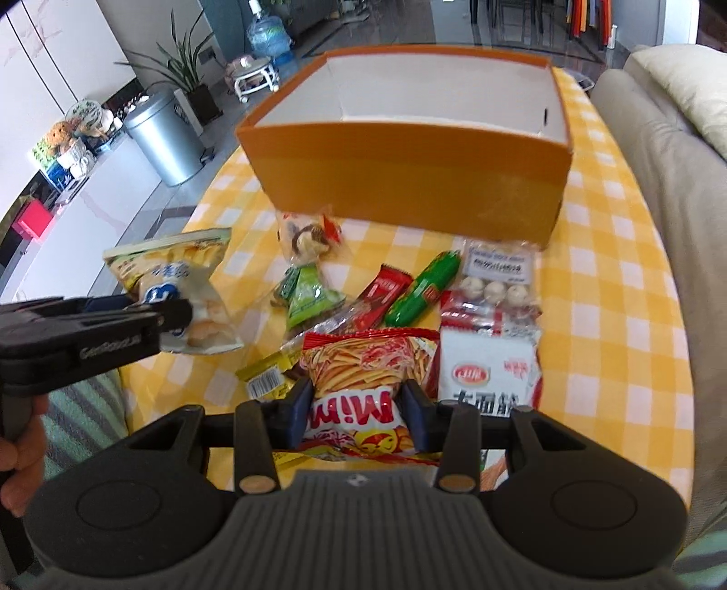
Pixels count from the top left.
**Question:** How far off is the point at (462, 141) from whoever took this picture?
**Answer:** ~210 mm

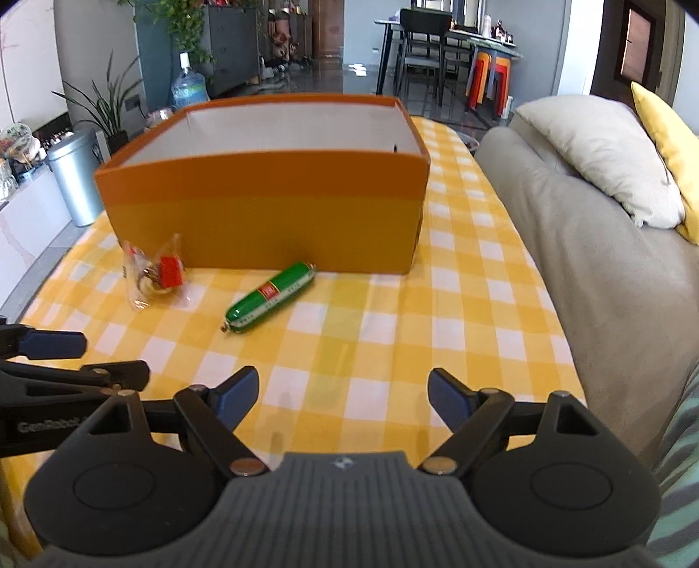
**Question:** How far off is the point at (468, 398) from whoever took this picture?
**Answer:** ~98 mm

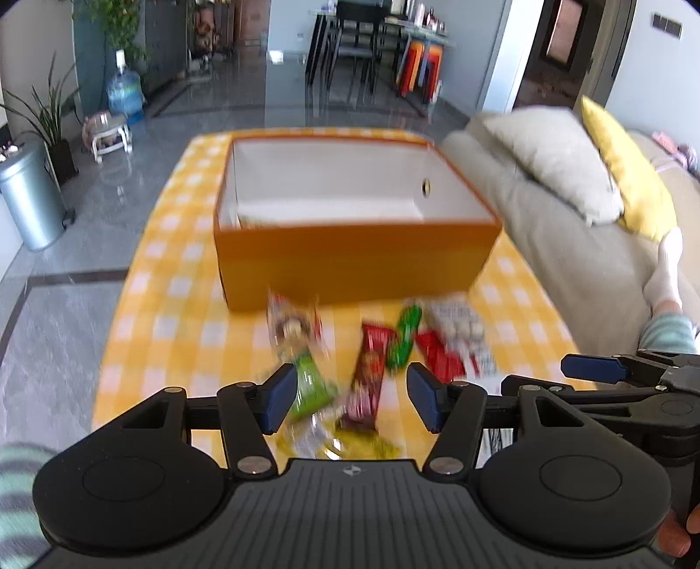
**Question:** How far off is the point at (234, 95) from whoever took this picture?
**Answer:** ~2164 mm

